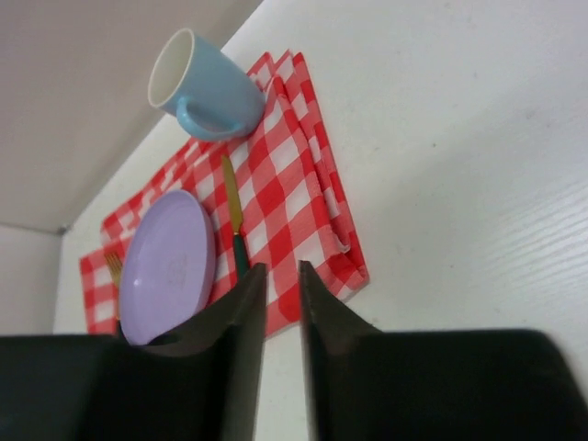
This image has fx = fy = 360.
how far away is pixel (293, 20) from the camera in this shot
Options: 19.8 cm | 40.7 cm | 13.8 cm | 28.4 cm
40.7 cm

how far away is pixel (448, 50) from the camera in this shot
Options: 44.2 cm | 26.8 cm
26.8 cm

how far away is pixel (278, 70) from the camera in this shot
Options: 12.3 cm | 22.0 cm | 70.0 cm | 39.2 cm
39.2 cm

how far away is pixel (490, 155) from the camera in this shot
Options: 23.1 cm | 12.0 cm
23.1 cm

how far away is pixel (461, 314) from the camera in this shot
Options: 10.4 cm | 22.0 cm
22.0 cm

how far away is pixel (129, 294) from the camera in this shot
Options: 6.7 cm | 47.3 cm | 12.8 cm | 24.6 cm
47.3 cm

